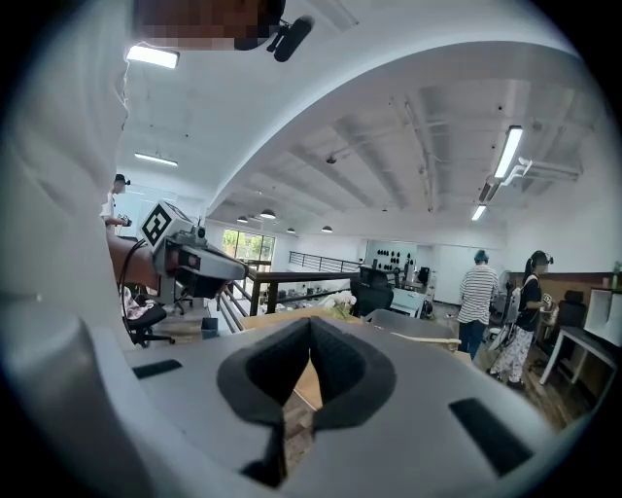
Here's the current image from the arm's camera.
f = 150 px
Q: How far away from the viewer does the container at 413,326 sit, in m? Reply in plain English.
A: 0.55 metres or so.
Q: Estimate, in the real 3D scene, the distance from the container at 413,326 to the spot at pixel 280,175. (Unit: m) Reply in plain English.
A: approx 4.80 metres
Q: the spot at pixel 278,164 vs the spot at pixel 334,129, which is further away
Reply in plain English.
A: I think the spot at pixel 278,164.
